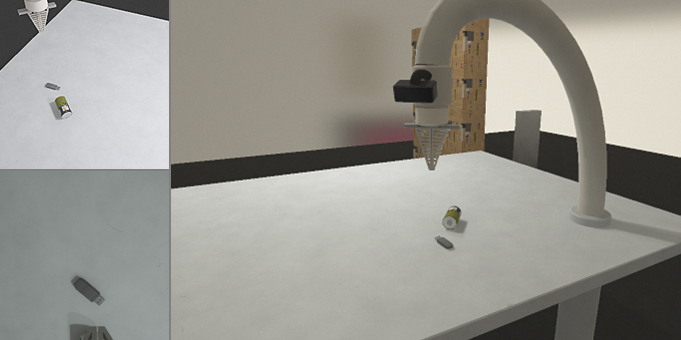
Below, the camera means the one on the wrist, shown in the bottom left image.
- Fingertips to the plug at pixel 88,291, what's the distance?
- 17.6 centimeters
